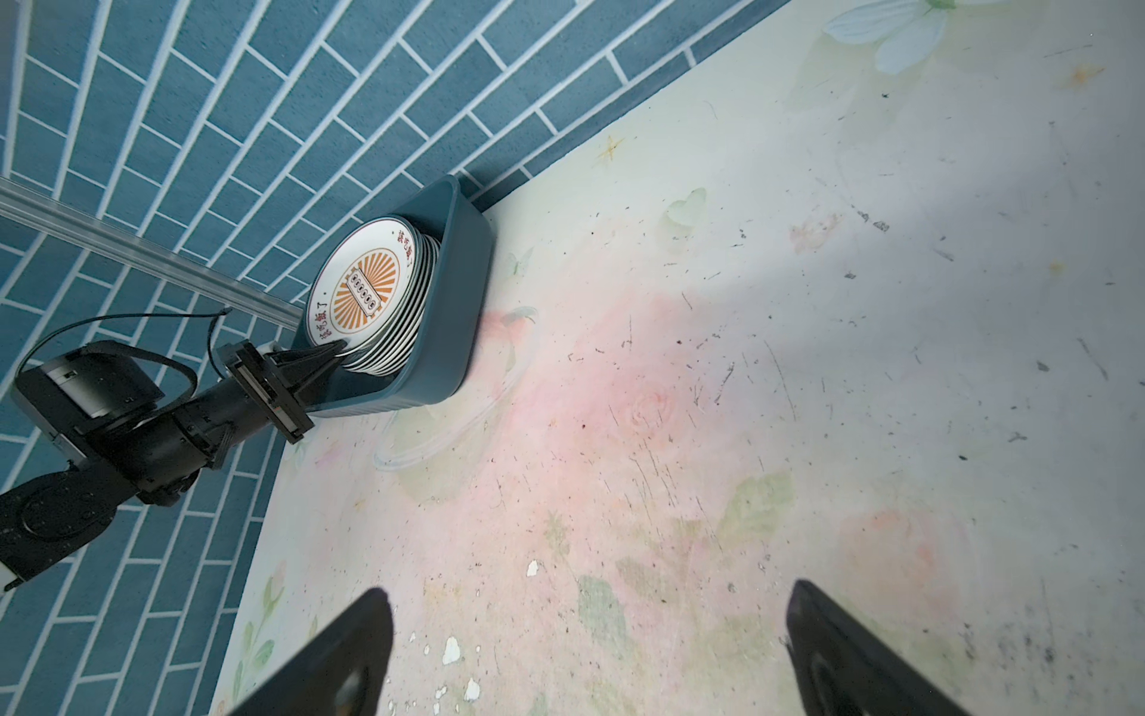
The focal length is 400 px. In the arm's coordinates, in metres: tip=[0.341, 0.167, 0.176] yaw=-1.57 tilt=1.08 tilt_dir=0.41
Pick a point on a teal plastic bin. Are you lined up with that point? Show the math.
Teal plastic bin: at (455, 314)
Going straight down, the gripper lands at: (765, 601)
Gap right in the picture ~ -0.240 m
Gap up in the picture ~ 0.243 m
Picture right, in the arm's axes = (cos(yaw), sin(yaw)) = (cos(-1.57), sin(-1.57)) = (0.001, -1.000)
Picture up, in the arm's axes = (-sin(yaw), cos(yaw)) = (1.000, 0.001)
Move = gap right * picture right + gap up * picture up = -0.240 * (0.001, -1.000) + 0.243 * (1.000, 0.001) = (0.243, 0.240) m
Target = tip + move = (0.341, 0.167) + (0.243, 0.240) = (0.584, 0.407) m
Length of the move = sqrt(0.243**2 + 0.240**2) = 0.342 m
Lined up (within 0.02 m)? 0.342 >= 0.02, so no
